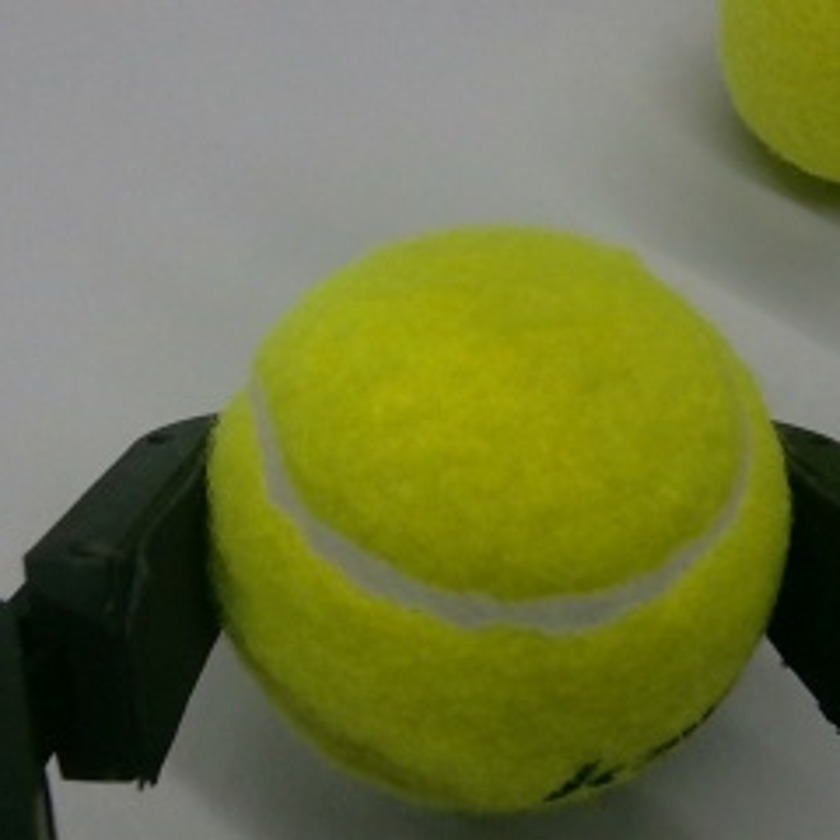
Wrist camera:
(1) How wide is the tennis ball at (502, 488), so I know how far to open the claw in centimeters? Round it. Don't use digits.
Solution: Six centimetres
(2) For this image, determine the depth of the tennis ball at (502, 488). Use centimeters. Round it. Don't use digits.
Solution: Seven centimetres
